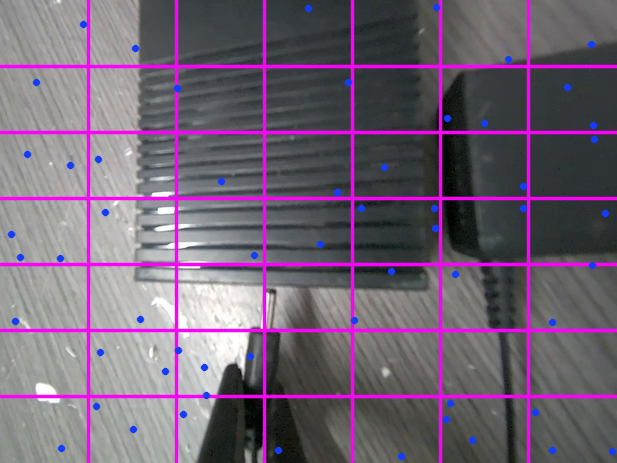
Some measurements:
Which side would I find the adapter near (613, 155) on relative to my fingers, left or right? I'd say right.
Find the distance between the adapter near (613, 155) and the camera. I'd say 57 millimetres.
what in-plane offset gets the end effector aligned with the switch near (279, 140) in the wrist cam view About 3 millimetres right and 65 millimetres up.
